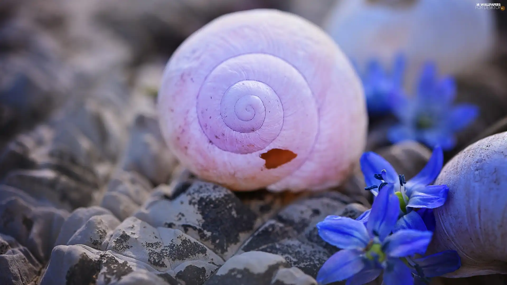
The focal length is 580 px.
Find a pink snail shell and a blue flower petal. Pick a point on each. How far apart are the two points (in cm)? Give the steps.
Pink snail shell: at (262, 103), depth ≈ 9.7 cm
Blue flower petal: at (384, 213), depth ≈ 9.0 cm
Difference in the image plane ≈ 2.6 cm
Depth difference = 9.7 - 9.0 = 0.7 cm
Distance = √(difference in the image plane² + depth difference²) = √(2.6² + 0.7²) = 2.7 cm
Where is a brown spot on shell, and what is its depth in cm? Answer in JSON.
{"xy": [277, 157], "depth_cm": 10.3}
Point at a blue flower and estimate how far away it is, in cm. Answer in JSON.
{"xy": [371, 245], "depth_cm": 9.1}
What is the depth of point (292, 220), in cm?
10.6
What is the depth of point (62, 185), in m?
0.117
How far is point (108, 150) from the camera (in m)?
0.134
